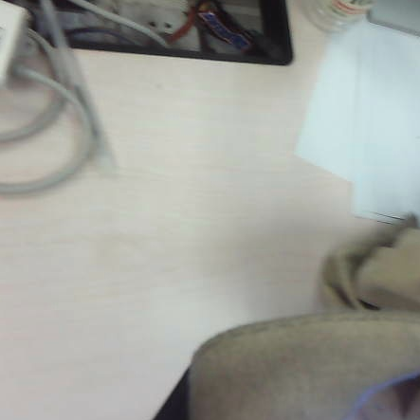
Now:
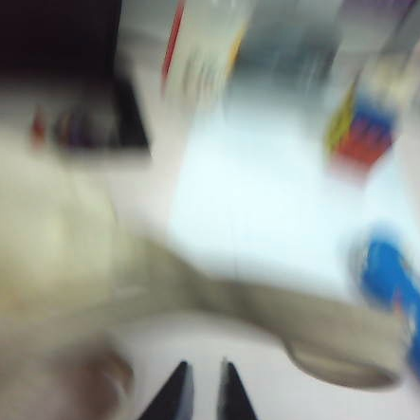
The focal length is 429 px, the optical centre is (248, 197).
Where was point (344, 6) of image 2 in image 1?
out of view
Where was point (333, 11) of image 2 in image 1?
out of view
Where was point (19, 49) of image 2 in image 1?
out of view
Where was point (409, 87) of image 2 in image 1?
out of view
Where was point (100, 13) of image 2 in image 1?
out of view
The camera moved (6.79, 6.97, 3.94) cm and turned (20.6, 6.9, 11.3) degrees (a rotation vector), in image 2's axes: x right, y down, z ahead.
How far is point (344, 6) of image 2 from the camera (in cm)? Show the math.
In image 1: out of view, so can't triangulate
Depth by eye ≈ 54.1 cm
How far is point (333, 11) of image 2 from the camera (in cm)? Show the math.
In image 1: out of view, so can't triangulate
Depth by eye ≈ 54.4 cm
